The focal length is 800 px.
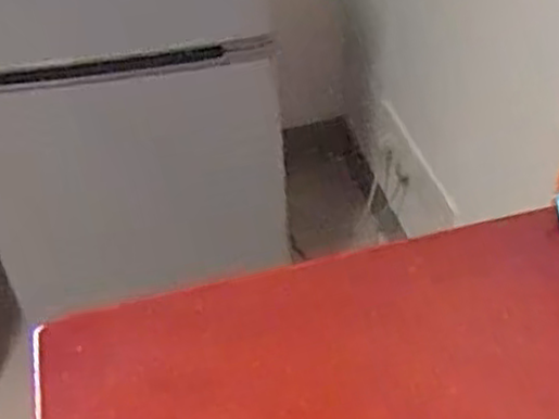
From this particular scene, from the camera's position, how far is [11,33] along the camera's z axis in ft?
4.48

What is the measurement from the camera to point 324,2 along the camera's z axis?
1.49 meters

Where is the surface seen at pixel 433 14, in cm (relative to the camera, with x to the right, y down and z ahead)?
(29.1, -36.7, 149.5)

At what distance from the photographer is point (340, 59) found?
160.2cm

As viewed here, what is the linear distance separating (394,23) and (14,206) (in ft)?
2.52

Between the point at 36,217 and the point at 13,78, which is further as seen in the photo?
the point at 36,217

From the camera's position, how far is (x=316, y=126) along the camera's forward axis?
67.37 inches

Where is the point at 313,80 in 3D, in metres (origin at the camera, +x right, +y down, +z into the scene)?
(0.070, -0.264, 1.643)

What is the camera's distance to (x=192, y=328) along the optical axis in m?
0.64

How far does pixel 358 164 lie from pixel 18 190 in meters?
0.69

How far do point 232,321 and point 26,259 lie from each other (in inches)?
34.81

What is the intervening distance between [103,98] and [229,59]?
0.19 meters

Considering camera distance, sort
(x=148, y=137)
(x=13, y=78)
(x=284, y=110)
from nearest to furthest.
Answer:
1. (x=13, y=78)
2. (x=148, y=137)
3. (x=284, y=110)

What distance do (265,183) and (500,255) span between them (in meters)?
0.76

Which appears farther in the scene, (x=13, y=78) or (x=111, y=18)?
(x=111, y=18)

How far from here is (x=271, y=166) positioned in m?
1.37

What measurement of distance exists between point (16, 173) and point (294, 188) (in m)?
0.64

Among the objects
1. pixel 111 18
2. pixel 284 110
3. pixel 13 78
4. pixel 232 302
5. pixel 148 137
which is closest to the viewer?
pixel 232 302

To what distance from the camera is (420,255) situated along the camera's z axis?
669 millimetres

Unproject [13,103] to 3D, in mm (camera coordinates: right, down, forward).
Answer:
(-367, -147, 1126)

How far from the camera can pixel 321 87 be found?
1.65m

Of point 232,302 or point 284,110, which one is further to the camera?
point 284,110

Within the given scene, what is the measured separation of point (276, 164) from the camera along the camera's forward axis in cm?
137.2
